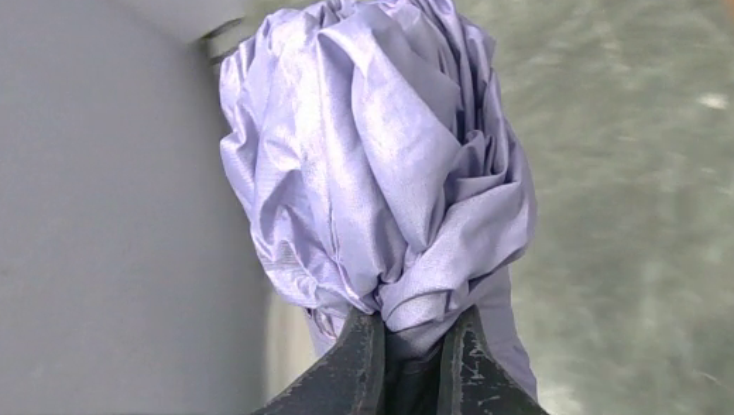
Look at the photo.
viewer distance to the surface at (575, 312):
0.40 m.
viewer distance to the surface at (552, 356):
0.40 m.
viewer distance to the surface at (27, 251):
0.37 m.
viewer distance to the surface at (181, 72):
0.59 m.
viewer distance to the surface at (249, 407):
0.46 m.
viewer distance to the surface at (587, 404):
0.38 m.
